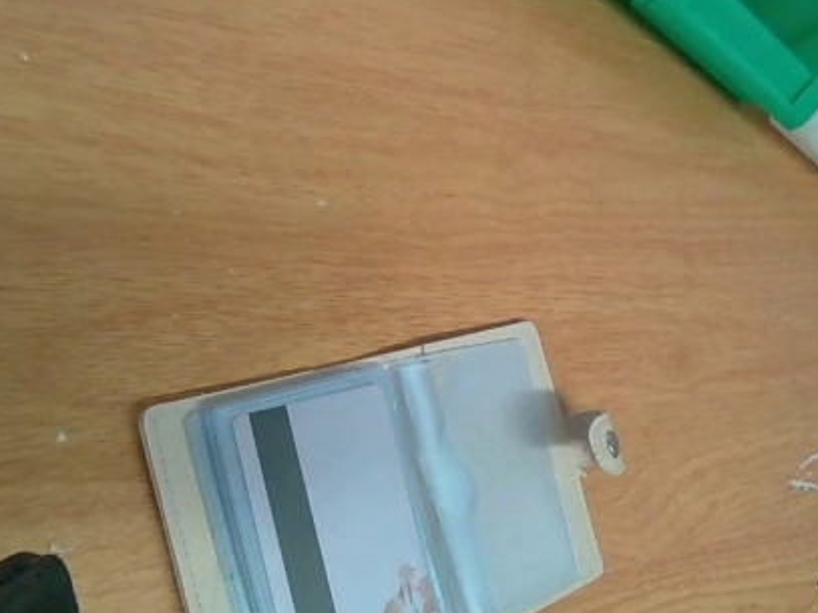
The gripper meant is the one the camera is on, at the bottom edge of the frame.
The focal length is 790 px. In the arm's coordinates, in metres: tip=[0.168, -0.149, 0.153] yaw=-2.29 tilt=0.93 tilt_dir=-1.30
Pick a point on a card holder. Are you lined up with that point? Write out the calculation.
Card holder: at (465, 451)
Spot straight below the gripper: (116, 567)
Offset right in the picture ≈ 0.112 m
Offset up in the picture ≈ 0.040 m
Picture right, in the arm's axes = (cos(yaw), sin(yaw)) = (cos(-2.29), sin(-2.29)) = (-0.659, -0.752)
Picture up, in the arm's axes = (-sin(yaw), cos(yaw)) = (0.752, -0.659)
Move = offset right · picture right + offset up · picture up = 0.112 · (-0.659, -0.752) + 0.040 · (0.752, -0.659) = (-0.044, -0.111) m
New position = tip + move = (0.168, -0.149) + (-0.044, -0.111) = (0.124, -0.260) m
Distance to move = √((-0.044)² + (-0.111)²) = 0.119 m
Lined up (within 0.02 m)? 0.119 ≥ 0.02, so no
